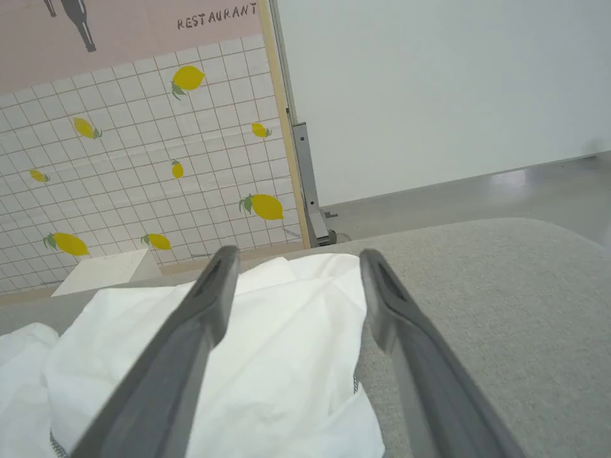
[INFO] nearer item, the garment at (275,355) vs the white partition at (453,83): The garment.
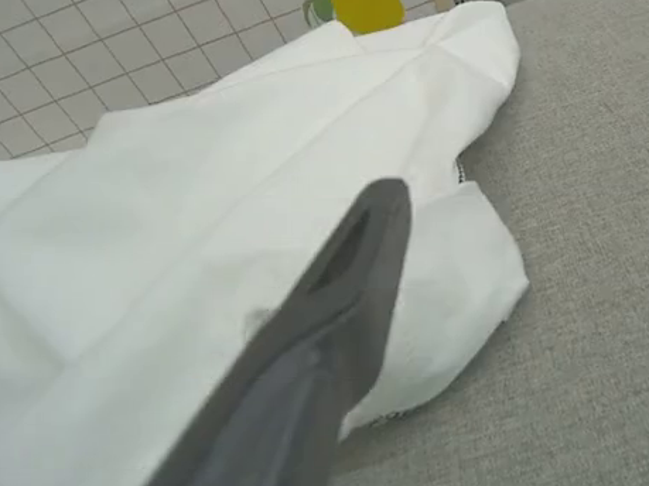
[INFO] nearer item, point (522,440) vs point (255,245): Point (522,440).
